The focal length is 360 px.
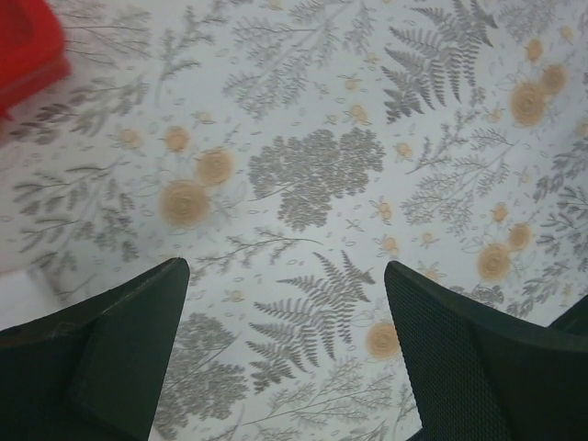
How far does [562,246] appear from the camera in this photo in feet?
1.329

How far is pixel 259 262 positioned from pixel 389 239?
13.0 centimetres

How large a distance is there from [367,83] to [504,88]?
0.504 ft

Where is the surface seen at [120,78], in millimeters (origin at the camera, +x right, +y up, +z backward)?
(-134, 118, -289)

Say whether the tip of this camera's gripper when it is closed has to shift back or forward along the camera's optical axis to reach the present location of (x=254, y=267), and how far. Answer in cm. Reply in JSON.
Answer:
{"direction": "forward", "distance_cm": 17.9}

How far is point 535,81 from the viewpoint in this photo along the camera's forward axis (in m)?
0.376

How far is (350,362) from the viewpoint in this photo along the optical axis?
1.178ft

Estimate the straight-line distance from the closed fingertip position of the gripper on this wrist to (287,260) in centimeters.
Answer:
18.6

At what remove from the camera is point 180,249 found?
0.313 metres

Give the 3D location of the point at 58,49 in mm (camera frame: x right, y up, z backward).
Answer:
(-137, 105, -214)

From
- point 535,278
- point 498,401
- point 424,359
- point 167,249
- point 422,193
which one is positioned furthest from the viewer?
point 535,278

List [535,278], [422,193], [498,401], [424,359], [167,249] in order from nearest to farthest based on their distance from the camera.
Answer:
[498,401] → [424,359] → [167,249] → [422,193] → [535,278]

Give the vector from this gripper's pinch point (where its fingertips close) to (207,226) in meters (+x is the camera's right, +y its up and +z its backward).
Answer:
(-0.068, 0.016, -0.166)

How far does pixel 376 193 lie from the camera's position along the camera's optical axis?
0.348 m

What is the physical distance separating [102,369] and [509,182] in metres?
0.416

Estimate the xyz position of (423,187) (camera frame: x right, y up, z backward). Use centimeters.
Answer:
(13.6, 3.6, -35.8)

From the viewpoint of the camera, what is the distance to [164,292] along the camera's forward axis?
0.408 feet

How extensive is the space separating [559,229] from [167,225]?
16.53 inches

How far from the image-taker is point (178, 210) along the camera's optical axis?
1.014ft

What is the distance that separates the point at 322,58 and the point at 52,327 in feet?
1.023

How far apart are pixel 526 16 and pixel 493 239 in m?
0.232

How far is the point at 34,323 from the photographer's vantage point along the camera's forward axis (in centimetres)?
8.1

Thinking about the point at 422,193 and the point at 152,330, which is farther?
the point at 422,193

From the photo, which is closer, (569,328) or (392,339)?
(392,339)

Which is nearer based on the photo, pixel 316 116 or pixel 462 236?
pixel 316 116

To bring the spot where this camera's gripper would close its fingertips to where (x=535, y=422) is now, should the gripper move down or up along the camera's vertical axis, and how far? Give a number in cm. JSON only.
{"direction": "down", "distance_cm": 1.7}

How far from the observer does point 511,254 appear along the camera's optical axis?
0.390 meters
